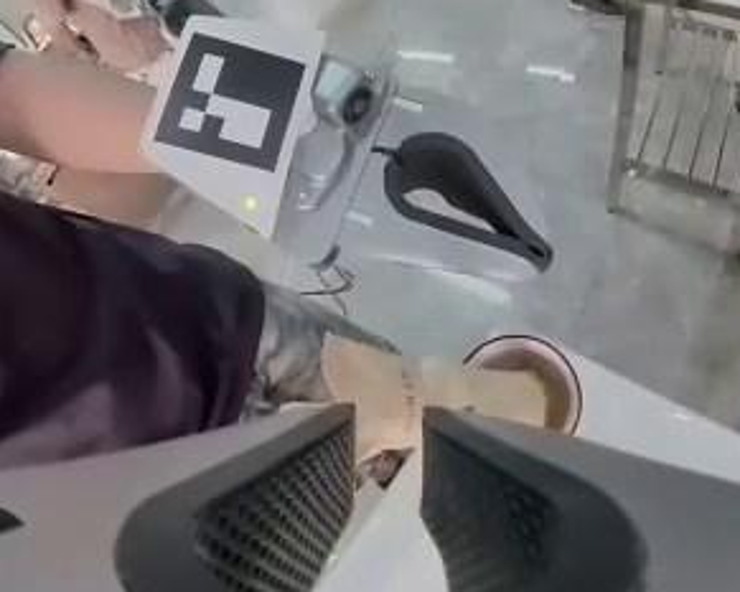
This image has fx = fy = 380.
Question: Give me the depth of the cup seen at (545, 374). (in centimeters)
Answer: I'd estimate 22.7 centimeters.

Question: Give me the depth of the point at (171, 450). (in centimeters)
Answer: I'd estimate 7.8 centimeters.

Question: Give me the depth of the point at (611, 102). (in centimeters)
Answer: I'd estimate 112.5 centimeters.

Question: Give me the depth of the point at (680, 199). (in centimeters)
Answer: I'd estimate 94.3 centimeters.

